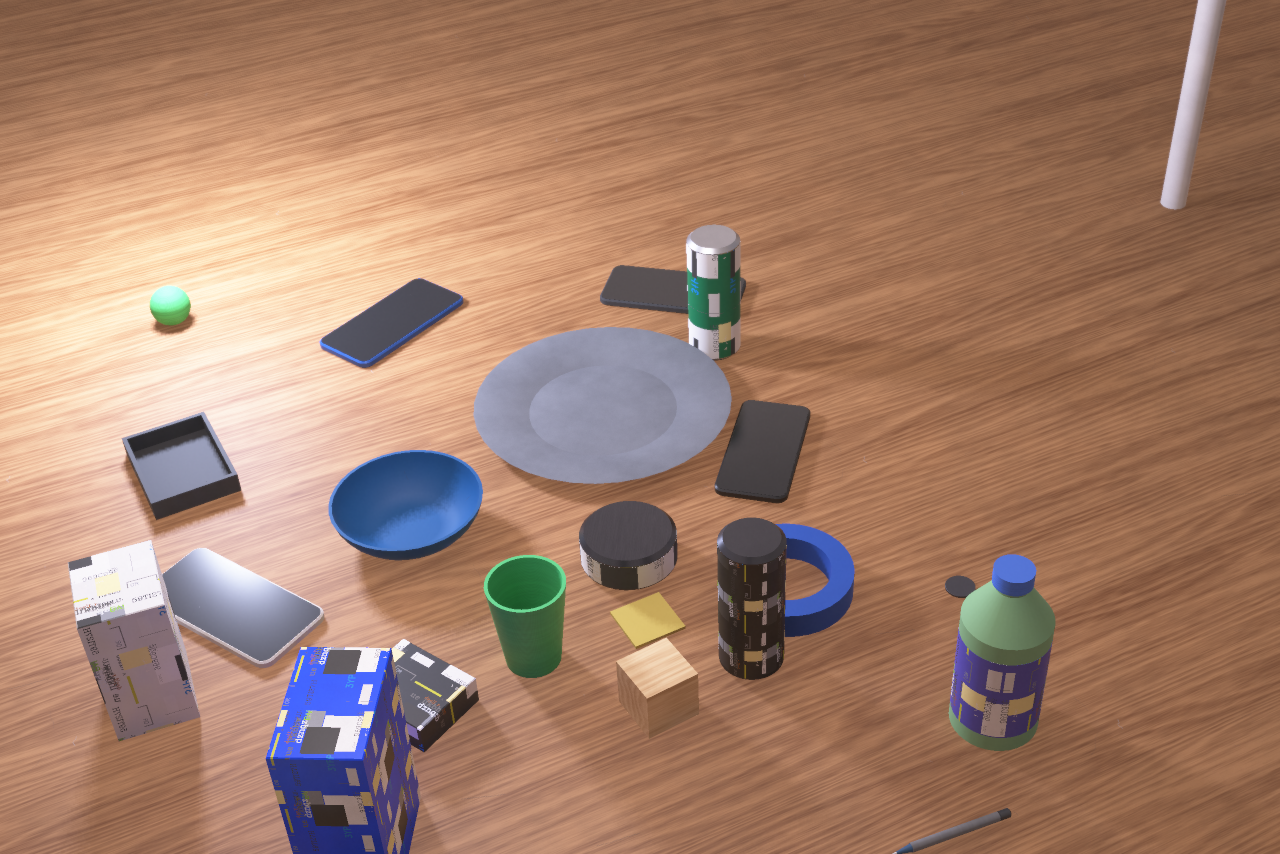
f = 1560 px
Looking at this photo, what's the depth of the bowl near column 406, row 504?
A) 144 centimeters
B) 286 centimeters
A
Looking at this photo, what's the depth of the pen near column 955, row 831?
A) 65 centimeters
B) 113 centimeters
B
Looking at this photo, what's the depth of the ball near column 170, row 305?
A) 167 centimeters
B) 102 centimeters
A
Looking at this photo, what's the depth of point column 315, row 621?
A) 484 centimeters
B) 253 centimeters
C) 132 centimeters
C
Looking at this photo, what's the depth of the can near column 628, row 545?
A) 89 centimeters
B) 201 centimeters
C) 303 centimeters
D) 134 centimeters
D
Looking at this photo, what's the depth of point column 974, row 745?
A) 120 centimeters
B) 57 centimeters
A
